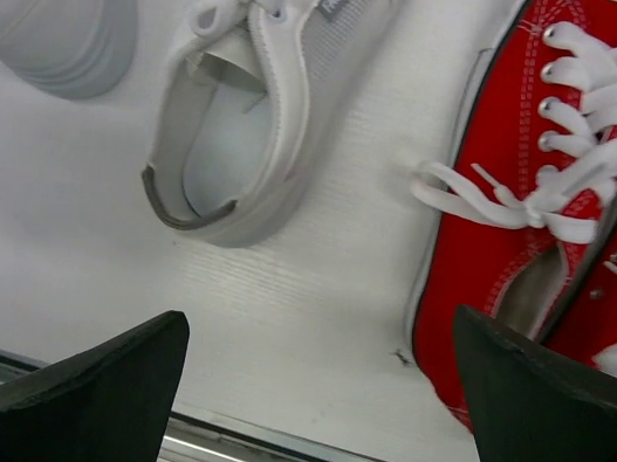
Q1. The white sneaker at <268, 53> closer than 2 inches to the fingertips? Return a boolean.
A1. False

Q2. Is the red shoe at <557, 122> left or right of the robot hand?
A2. right

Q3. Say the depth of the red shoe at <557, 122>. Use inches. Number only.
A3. 8.0

